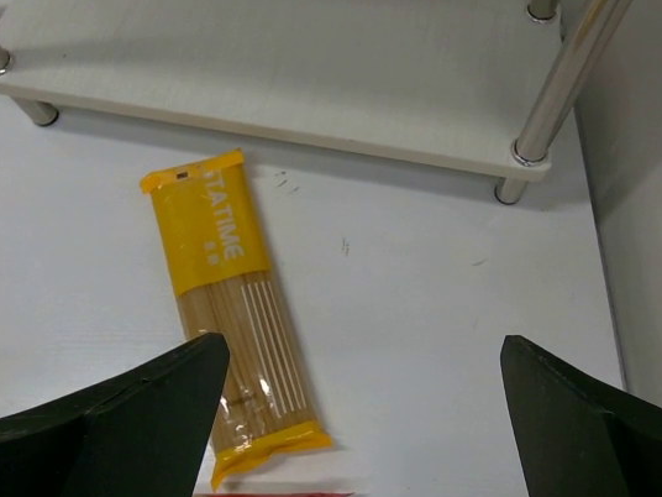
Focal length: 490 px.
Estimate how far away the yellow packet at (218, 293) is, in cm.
41.9
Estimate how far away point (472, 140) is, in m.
0.401
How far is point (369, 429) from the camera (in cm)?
38.3
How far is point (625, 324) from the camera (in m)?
0.455
